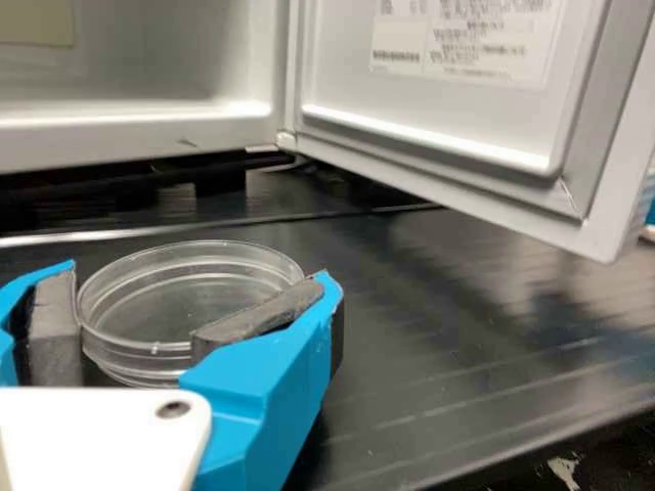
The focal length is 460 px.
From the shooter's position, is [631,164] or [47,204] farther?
[47,204]

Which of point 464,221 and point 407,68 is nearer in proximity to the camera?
point 407,68

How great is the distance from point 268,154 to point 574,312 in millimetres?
337

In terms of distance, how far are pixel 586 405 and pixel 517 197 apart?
0.128 meters

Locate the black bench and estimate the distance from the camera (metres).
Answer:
[481, 308], 0.280 metres

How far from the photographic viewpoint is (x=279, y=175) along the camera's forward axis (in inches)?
20.60

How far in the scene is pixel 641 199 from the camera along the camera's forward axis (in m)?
0.241

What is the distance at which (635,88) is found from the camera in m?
0.227

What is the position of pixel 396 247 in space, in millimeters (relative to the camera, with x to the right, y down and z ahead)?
(57, 4, 358)

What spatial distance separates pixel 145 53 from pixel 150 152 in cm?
29.8

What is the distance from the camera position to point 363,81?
38.2 cm

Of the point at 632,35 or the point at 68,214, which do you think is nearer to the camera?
the point at 632,35

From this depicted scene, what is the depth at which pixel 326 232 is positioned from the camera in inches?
14.76

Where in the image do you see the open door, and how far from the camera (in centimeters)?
(450,153), 31.9 centimeters

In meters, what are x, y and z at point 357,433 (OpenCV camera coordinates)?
(0.014, 0.076, 0.184)

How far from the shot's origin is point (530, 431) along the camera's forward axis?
0.191 m

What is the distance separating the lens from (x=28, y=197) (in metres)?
0.336

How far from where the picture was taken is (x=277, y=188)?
1.571 feet
